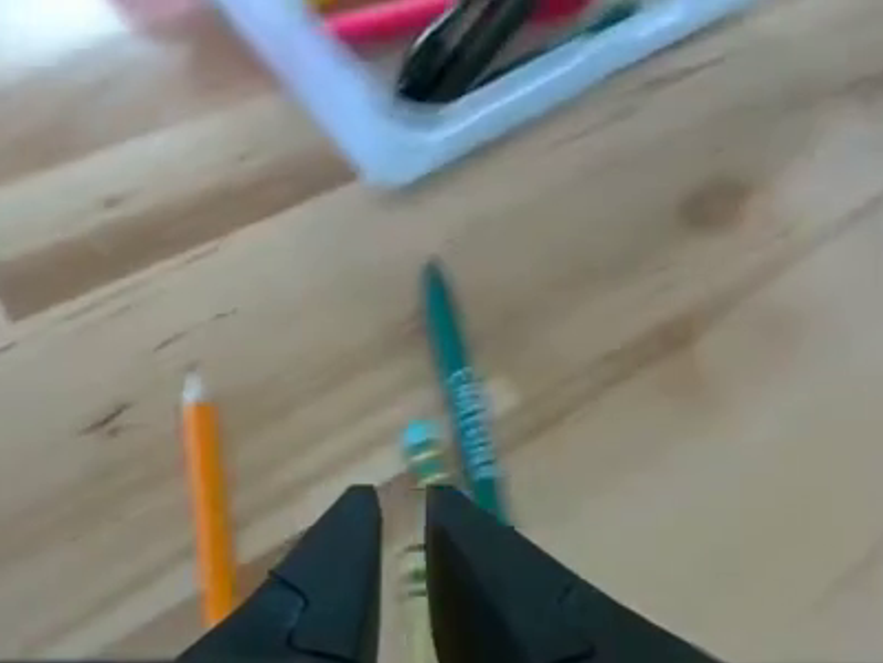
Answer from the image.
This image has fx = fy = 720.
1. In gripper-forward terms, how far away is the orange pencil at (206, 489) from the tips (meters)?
0.066
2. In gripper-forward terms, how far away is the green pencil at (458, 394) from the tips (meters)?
0.094
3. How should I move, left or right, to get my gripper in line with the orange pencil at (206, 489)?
left
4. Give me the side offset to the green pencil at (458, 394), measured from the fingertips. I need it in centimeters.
right: 2.2
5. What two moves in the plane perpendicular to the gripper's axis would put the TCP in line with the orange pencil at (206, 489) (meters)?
left: 0.045, down: 0.028
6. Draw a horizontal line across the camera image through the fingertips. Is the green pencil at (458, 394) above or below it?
above
